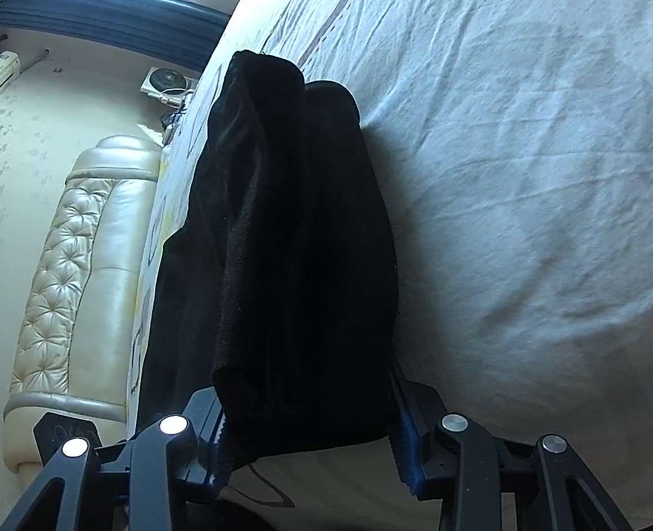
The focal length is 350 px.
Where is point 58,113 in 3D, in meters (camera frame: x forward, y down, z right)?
(1.860, -1.190, -2.031)

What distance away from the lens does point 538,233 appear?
3.21 inches

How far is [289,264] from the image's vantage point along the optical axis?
103 mm

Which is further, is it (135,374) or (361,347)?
(135,374)

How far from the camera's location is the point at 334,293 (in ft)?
0.354

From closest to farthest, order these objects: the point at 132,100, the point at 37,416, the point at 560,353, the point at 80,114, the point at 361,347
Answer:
the point at 560,353
the point at 361,347
the point at 37,416
the point at 80,114
the point at 132,100

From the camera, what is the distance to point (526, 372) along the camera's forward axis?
0.078m

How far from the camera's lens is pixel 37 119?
1.732m

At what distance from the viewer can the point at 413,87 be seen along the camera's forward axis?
5.43 inches

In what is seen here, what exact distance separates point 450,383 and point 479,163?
7.1 centimetres

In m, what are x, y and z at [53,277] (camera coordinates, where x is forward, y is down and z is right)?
(1.246, 0.050, -1.276)

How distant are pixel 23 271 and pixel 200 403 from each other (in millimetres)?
2011

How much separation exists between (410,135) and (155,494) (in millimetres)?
147

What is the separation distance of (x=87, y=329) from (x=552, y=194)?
5.115 ft

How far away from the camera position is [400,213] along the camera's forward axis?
133mm

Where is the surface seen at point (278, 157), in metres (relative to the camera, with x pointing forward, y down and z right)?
(0.109, -0.035, -0.015)

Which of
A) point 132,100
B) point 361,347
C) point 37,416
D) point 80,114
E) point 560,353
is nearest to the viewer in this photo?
point 560,353

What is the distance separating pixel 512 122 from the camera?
9.1 centimetres

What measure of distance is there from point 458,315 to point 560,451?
0.175ft

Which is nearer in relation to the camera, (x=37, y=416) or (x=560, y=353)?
(x=560, y=353)

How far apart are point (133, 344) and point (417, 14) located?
4.457ft

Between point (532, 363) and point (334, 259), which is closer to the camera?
point (532, 363)

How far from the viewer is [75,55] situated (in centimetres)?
205.7
